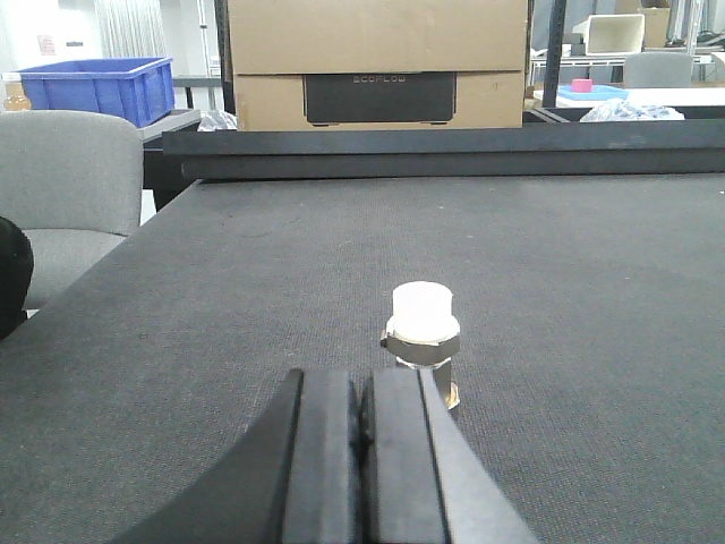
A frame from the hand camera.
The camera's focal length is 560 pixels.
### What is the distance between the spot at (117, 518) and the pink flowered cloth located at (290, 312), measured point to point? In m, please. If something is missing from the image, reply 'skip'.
skip

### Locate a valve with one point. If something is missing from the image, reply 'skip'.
(423, 334)

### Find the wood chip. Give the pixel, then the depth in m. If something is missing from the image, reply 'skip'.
skip

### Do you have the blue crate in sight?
yes

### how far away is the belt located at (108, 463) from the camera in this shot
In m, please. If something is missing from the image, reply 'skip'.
skip

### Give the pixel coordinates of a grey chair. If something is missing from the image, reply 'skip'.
(61, 180)

